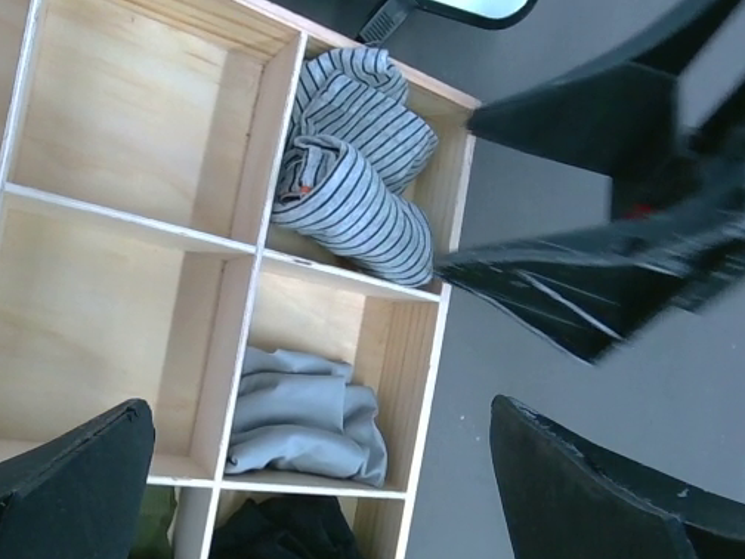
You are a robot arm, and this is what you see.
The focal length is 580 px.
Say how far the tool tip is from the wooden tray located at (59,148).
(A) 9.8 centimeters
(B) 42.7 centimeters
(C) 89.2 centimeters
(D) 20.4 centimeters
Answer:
D
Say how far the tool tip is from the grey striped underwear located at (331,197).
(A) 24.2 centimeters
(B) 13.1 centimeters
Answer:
B
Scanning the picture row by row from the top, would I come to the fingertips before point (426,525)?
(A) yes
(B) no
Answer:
A
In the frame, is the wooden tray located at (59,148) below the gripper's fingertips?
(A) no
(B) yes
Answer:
A
